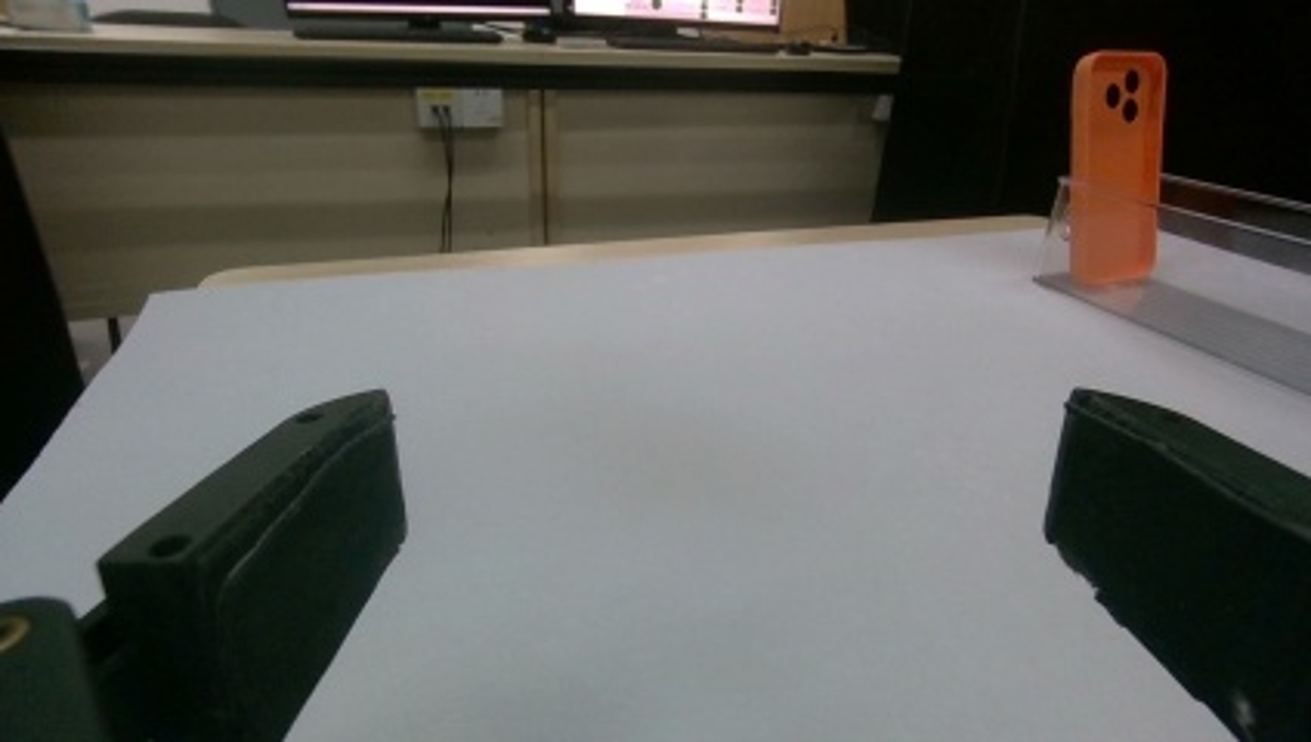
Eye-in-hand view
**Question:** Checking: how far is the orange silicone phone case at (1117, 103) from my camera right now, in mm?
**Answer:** Approx. 451mm

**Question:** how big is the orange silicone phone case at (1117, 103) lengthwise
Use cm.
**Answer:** Approx. 15.6cm

